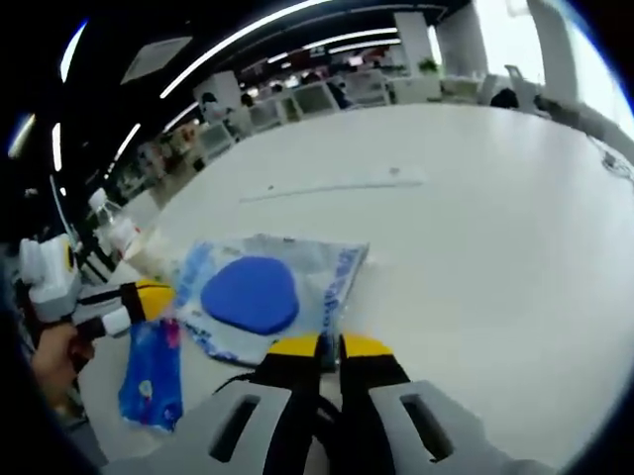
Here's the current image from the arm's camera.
[request] how far away is the point at (325, 238) from the point at (442, 378)
Measure in m.
[reply] 0.165
[request] Which one is more distant from the lens: the point at (442, 378) or the point at (325, 238)?
[reply] point at (325, 238)
[request] From the camera, how far is the point at (386, 225)? Measure in m.
[reply] 0.205
[request] Distance of the point at (211, 370) from the lens? Measure in m.
[reply] 0.136
[request] I'd like the distance from the camera to the point at (193, 150). Measure in m.
[reply] 3.776
[request] So how far away from us is the point at (352, 177) in this picture? Measure in m.
[reply] 0.292
[request] What distance separates the point at (194, 103) from the camera? Measure in m.
[reply] 3.510
